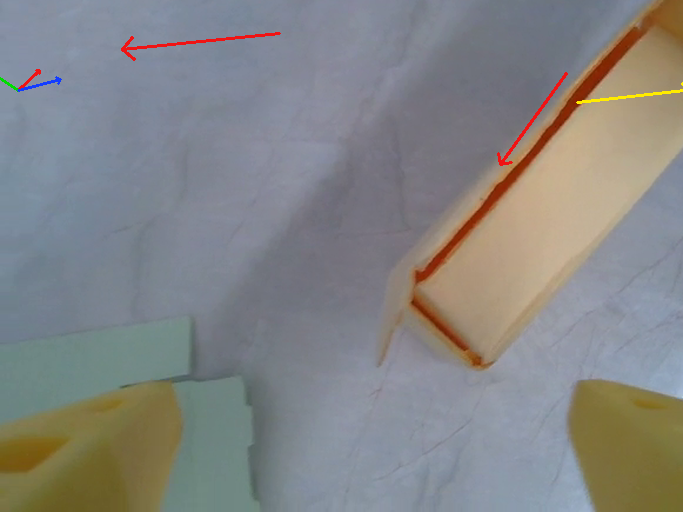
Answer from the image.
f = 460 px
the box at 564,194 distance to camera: 16 centimeters
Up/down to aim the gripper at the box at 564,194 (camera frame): up
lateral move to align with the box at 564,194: 7 centimeters to the right
